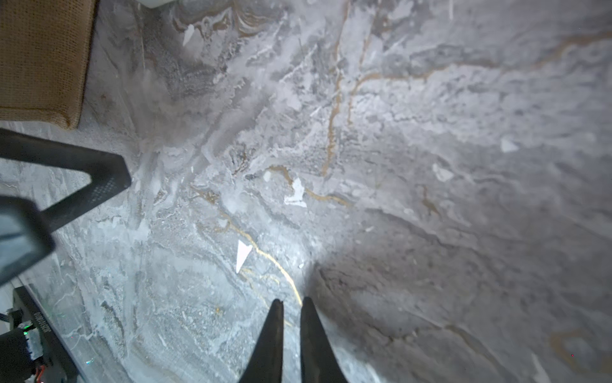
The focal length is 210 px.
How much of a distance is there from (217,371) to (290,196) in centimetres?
12.2

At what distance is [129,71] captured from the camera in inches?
6.66

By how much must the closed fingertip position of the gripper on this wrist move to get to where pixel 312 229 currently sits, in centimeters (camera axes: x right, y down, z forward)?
(0.8, -3.2, 0.9)

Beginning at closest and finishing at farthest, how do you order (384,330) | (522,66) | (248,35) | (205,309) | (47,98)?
(522,66) < (384,330) < (248,35) < (205,309) < (47,98)

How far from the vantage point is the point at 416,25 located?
8.1cm

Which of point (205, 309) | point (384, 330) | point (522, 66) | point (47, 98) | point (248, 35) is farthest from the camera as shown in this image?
point (47, 98)

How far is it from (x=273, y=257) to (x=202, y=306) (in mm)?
70

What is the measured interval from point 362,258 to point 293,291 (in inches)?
1.62

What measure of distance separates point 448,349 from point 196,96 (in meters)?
0.174

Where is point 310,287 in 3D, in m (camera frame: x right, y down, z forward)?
(0.008, 0.046, 0.106)

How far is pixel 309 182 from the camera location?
0.341 feet

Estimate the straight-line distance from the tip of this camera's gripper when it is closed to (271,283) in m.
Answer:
0.026

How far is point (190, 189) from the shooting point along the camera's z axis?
0.472ft

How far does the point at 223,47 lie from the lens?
4.90 inches

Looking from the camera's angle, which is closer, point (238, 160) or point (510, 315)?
point (510, 315)

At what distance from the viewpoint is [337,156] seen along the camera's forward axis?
0.097 metres

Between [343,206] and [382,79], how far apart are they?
0.051 m

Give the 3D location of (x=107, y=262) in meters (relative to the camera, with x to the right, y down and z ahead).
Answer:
(-0.175, 0.065, 0.201)

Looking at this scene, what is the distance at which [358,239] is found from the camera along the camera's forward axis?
0.095m

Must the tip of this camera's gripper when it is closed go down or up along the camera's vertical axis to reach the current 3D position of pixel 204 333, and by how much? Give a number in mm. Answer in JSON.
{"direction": "down", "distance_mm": 40}

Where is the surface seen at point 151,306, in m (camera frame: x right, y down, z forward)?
(-0.114, 0.088, 0.172)

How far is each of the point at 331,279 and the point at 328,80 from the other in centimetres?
8.6

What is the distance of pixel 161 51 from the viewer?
0.150 m

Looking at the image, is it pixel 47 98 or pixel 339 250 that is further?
pixel 47 98

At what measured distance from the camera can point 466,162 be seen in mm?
76

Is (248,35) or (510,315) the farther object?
(248,35)

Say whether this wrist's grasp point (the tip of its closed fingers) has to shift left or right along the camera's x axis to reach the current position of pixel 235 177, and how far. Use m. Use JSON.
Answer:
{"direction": "left", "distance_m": 0.035}
